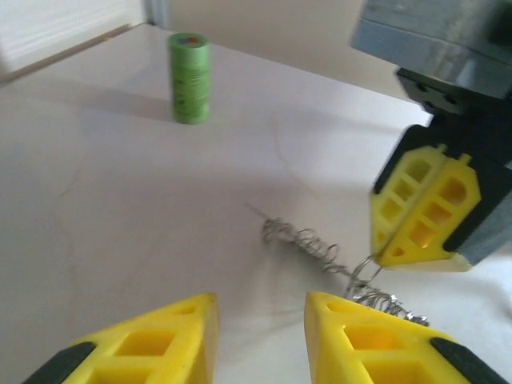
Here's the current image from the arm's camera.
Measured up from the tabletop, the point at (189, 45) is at 4.2 in.
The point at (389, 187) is 6.4 in above the tabletop.
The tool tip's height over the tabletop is 6.8 in.
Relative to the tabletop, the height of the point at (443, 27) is 9.4 in.
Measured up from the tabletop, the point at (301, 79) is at 0.0 in.
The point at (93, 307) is 0.0 in above the tabletop.
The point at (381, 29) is 9.2 in above the tabletop.
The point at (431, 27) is 9.4 in above the tabletop.
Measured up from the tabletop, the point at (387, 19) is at 9.3 in.
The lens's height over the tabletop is 10.4 in.
